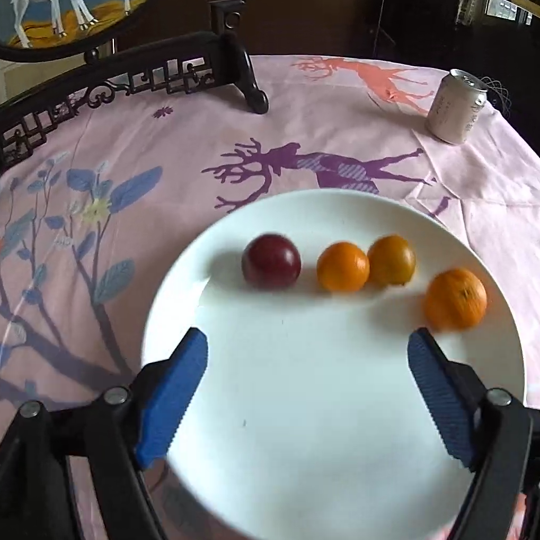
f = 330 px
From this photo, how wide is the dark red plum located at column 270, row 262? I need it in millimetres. 38 mm.
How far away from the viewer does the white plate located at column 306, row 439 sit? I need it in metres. 0.17 m.
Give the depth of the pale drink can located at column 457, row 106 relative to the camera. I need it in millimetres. 346 mm.
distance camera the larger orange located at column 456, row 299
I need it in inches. 8 in.
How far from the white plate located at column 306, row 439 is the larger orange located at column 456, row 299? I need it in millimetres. 135 mm.
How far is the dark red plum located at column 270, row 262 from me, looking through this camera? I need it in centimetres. 21 cm.
